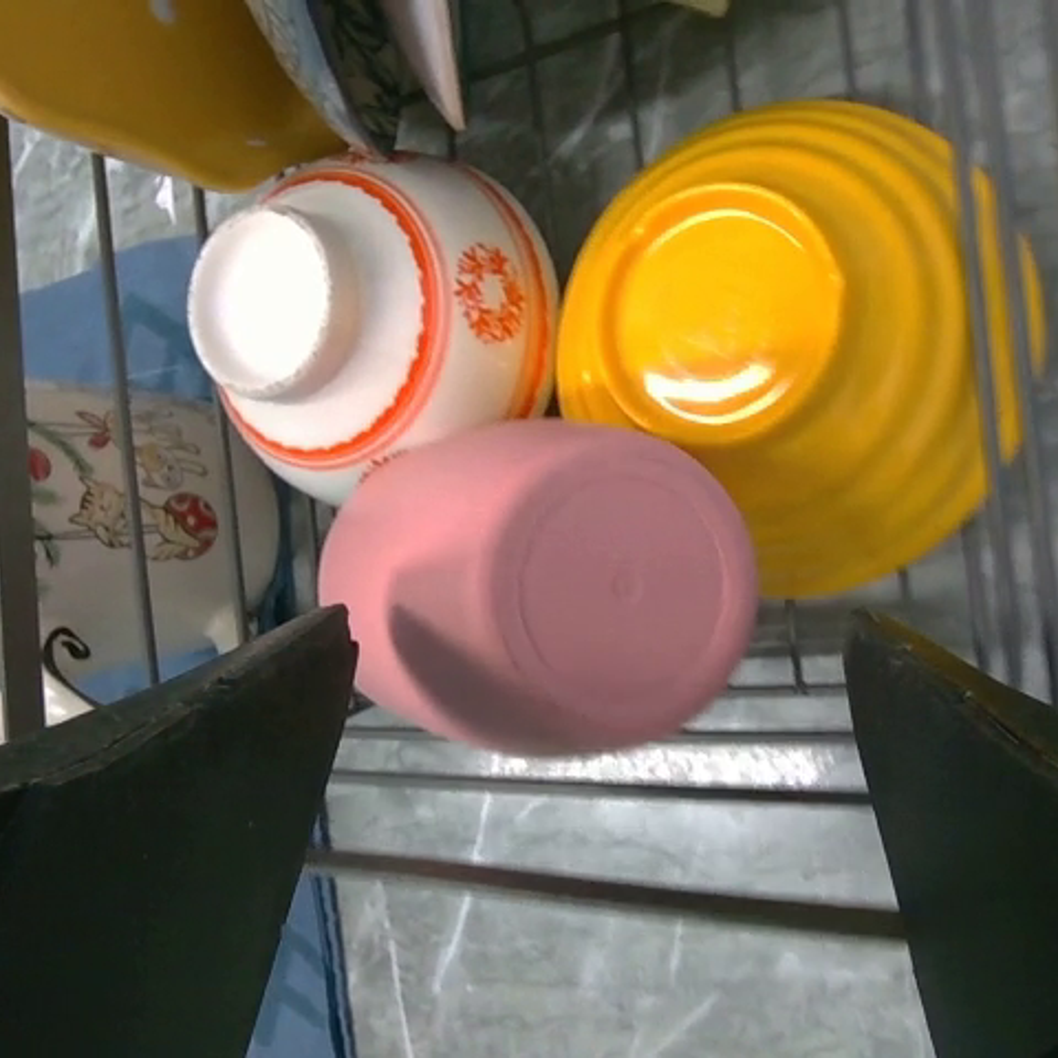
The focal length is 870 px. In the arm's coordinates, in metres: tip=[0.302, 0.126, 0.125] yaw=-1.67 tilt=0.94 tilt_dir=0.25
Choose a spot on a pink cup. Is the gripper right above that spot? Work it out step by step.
Pink cup: pixel (543, 578)
Where the gripper would land: (594, 631)
Offset right in the image ≈ -0.001 m
Offset up in the image ≈ 0.010 m
Image right, in the arm's axes = (cos(yaw), sin(yaw)) = (cos(-1.67), sin(-1.67)) = (-0.099, -0.995)
Image up, in the arm's axes = (-sin(yaw), cos(yaw)) = (0.995, -0.099)
Move = offset right × image right + offset up × image up = -0.001 × (-0.099, -0.995) + 0.010 × (0.995, -0.099) = (0.010, 0.000) m
New position = tip + move = (0.302, 0.126) + (0.010, 0.000) = (0.312, 0.126) m
Length of the move = √(0.010² + 0.000²) = 0.010 m
Lined up (within 0.02 m)? 0.010 < 0.02, so yes
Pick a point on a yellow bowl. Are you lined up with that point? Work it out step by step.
Yellow bowl: pixel (768, 292)
Where the gripper would land: (594, 631)
Offset right in the image ≈ 0.019 m
Offset up in the image ≈ 0.065 m
Image right, in the arm's axes = (cos(yaw), sin(yaw)) = (cos(-1.67), sin(-1.67)) = (-0.099, -0.995)
Image up, in the arm's axes = (-sin(yaw), cos(yaw)) = (0.995, -0.099)
Move = offset right × image right + offset up × image up = 0.019 × (-0.099, -0.995) + 0.065 × (0.995, -0.099) = (0.063, -0.025) m
New position = tip + move = (0.302, 0.126) + (0.063, -0.025) = (0.365, 0.101) m
Length of the move = √(0.063² + (-0.025)²) = 0.068 m
Lined up (within 0.02 m)? 0.068 ≥ 0.02, so no
